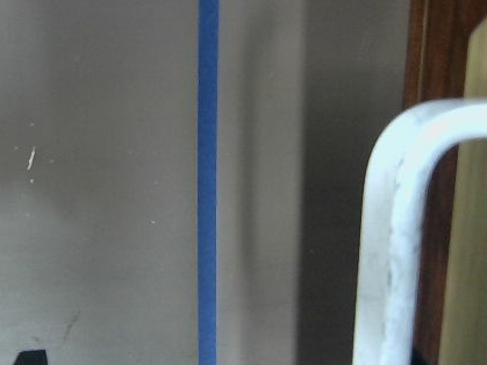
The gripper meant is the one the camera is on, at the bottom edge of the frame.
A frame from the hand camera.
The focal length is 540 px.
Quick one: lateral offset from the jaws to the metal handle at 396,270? Close to 4.7 cm right.
